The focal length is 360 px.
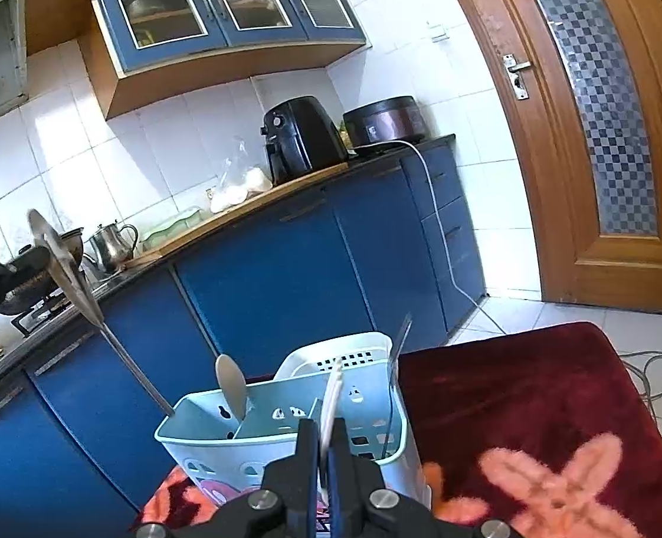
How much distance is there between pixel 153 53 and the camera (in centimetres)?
84.7

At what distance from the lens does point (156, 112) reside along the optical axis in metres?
1.152

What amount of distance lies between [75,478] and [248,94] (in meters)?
1.485

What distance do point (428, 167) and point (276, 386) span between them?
1.242m

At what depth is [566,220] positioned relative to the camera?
119.9 cm

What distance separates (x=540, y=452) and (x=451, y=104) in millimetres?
1457

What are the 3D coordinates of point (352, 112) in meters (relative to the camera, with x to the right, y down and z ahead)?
(0.091, -0.650, 1.392)

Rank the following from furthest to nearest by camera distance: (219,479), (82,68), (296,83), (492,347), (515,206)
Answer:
(296,83) > (515,206) > (82,68) > (492,347) > (219,479)

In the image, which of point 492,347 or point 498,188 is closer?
point 492,347

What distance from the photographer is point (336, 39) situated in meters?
1.316

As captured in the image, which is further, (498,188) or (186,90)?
(498,188)

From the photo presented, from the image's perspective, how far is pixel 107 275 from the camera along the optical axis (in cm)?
96.7

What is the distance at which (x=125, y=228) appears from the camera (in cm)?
99.6

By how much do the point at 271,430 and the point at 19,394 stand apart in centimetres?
59.3

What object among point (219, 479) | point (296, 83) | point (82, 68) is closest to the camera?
point (219, 479)

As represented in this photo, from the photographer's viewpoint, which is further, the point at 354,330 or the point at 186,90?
the point at 186,90

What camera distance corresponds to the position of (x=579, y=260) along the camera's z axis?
121.7 cm

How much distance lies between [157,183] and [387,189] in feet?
2.608

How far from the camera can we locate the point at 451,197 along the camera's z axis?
1.435m

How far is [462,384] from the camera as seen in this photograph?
15.02 inches

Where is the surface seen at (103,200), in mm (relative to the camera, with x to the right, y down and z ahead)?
(-753, -264, 1036)

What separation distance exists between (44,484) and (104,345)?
0.345 m

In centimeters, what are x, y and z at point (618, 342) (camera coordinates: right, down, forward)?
(107.1, 20.9, 101.5)
